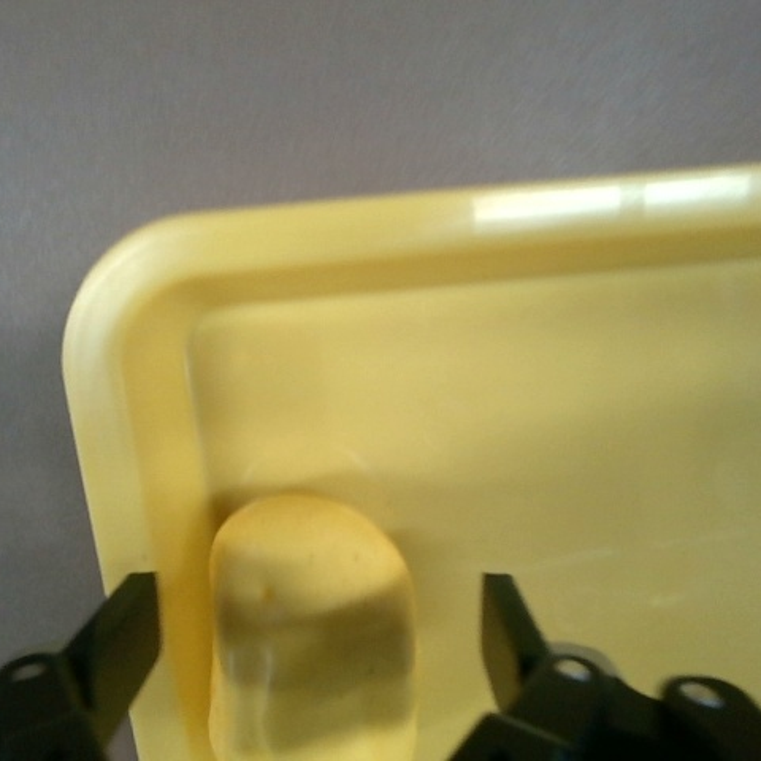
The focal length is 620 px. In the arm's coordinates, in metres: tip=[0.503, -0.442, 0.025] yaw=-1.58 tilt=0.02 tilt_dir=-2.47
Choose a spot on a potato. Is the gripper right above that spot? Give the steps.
Potato: pixel (309, 622)
Spot straight below the gripper: (321, 617)
Gap right in the image: about -0.003 m
Gap up in the image: about -0.001 m
Image right, in the arm's axes = (cos(yaw), sin(yaw)) = (cos(-1.58), sin(-1.58)) = (-0.009, -1.000)
Image up, in the arm's axes = (-sin(yaw), cos(yaw)) = (1.000, -0.009)
Move = gap right * image right + gap up * image up = -0.003 * (-0.009, -1.000) + (-0.001) * (1.000, -0.009) = (-0.001, 0.003) m
Goal = tip + move = (0.503, -0.442) + (-0.001, 0.003) = (0.502, -0.439) m
Distance to move = sqrt((-0.001)^2 + 0.003^2) = 0.003 m
Lined up (within 0.02 m)? 0.003 < 0.02, so yes
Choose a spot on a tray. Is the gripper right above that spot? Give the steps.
Tray: pixel (514, 232)
Spot straight below the gripper: (321, 617)
Gap right in the image: about 0.054 m
Gap up in the image: about 0.103 m
Image right, in the arm's axes = (cos(yaw), sin(yaw)) = (cos(-1.58), sin(-1.58)) = (-0.009, -1.000)
Image up, in the arm's axes = (-sin(yaw), cos(yaw)) = (1.000, -0.009)
Move = gap right * image right + gap up * image up = 0.054 * (-0.009, -1.000) + 0.103 * (1.000, -0.009) = (0.103, -0.055) m
Goal = tip + move = (0.503, -0.442) + (0.103, -0.055) = (0.606, -0.497) m
Distance to move = sqrt(0.103^2 + (-0.055)^2) = 0.117 m
Lined up (within 0.02 m)? 0.117 >= 0.02, so no
